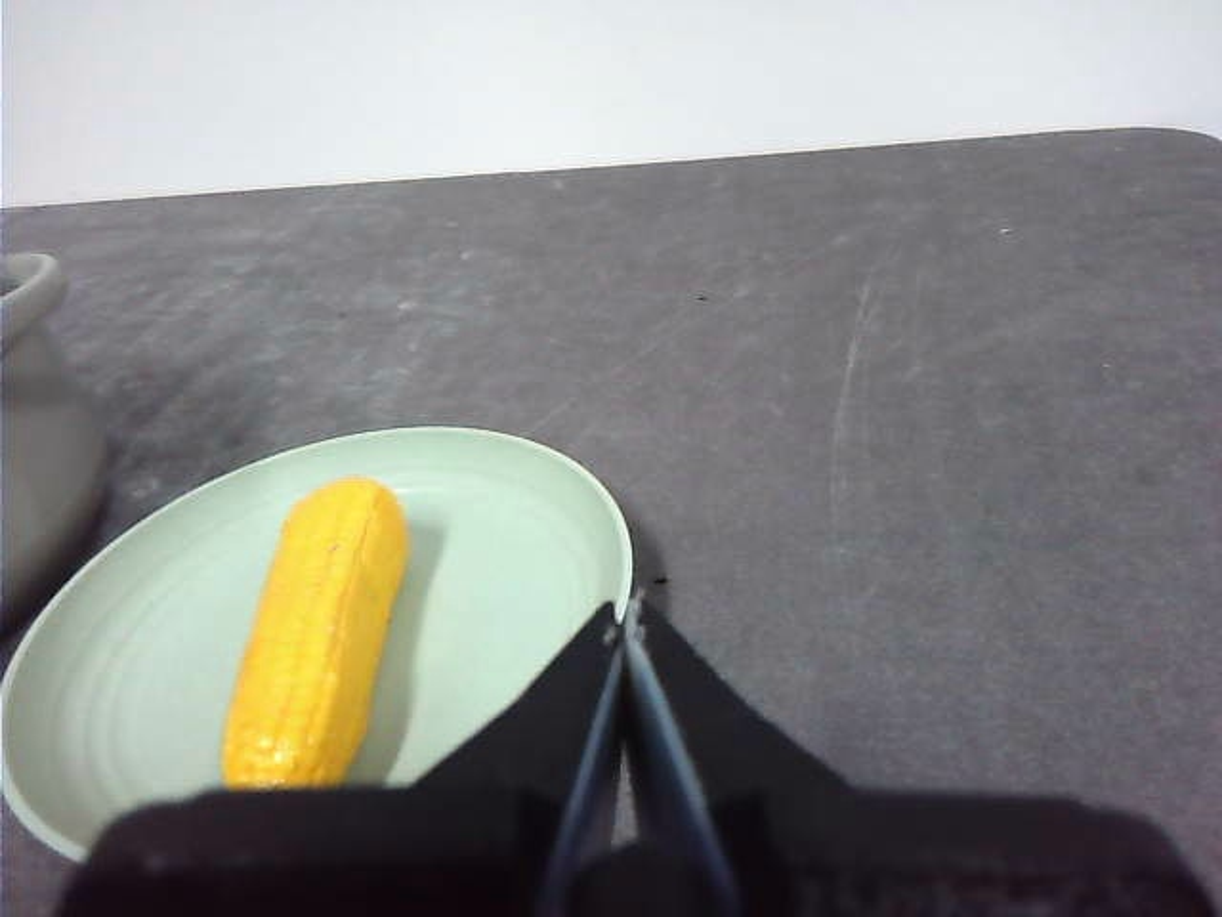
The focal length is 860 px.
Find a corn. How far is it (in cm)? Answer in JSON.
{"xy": [298, 711], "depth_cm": 23.2}
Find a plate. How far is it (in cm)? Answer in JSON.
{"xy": [117, 688], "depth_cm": 28.7}
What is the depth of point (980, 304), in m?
0.47
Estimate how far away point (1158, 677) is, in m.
0.26
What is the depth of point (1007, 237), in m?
0.54
